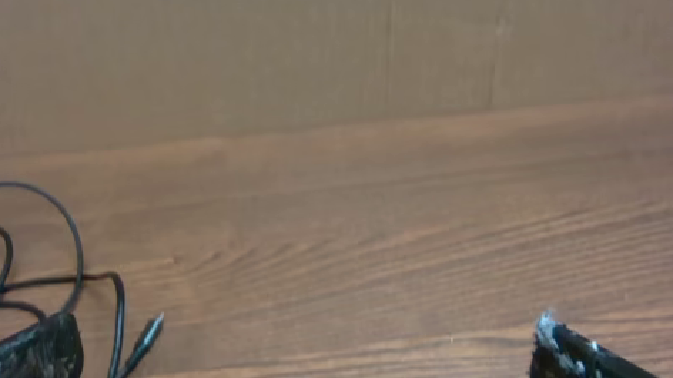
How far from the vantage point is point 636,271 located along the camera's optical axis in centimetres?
36.2

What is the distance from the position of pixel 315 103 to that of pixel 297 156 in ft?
0.320

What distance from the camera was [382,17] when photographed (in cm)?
57.6

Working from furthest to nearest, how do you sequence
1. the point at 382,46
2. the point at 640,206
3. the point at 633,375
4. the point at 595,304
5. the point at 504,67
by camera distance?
the point at 504,67 → the point at 382,46 → the point at 640,206 → the point at 595,304 → the point at 633,375

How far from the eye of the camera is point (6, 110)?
55.7cm

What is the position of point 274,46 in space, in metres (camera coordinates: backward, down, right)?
(-0.572, -0.178, -0.078)

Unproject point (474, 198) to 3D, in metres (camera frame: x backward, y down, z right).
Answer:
(-0.459, 0.009, 0.133)

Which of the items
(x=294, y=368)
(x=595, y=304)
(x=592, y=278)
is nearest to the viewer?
(x=294, y=368)

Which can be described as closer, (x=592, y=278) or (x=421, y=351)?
(x=421, y=351)

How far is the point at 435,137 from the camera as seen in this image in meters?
0.582

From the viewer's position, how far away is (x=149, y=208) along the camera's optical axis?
46.5cm

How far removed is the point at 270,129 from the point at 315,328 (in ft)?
1.167

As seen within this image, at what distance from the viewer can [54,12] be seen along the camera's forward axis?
51.2 cm

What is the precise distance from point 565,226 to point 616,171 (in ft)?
0.423

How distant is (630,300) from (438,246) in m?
0.140

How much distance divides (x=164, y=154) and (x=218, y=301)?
28.9 centimetres

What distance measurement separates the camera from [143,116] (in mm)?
587

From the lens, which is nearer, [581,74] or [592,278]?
[592,278]

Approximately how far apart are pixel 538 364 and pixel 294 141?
0.508 metres

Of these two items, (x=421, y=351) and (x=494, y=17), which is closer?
(x=421, y=351)

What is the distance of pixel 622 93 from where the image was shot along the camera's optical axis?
2.241 ft

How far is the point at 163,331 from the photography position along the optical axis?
0.324m

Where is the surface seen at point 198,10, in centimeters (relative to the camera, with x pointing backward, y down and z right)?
(-53.7, -21.2, -16.4)
